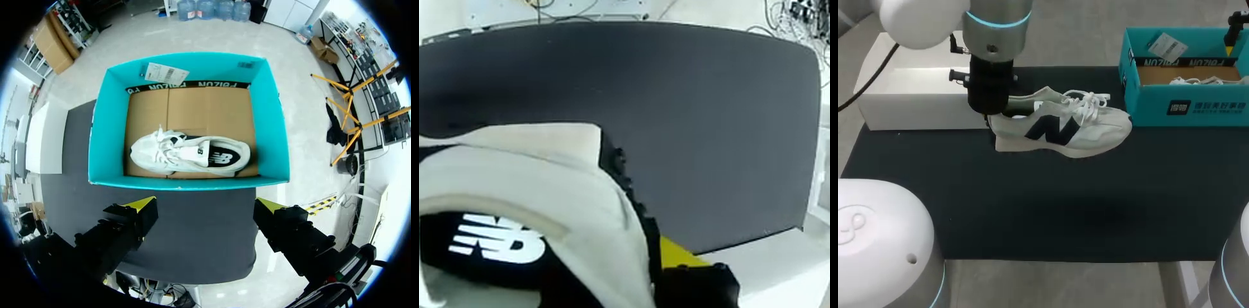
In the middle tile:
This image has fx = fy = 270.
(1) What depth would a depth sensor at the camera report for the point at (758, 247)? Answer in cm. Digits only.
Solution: 45.4
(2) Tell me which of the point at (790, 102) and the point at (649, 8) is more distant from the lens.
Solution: point at (649, 8)
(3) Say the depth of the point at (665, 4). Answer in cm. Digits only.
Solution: 104.5
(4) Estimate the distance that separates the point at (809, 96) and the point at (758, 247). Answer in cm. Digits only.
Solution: 31.5
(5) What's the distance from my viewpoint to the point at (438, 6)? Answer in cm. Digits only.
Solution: 89.3
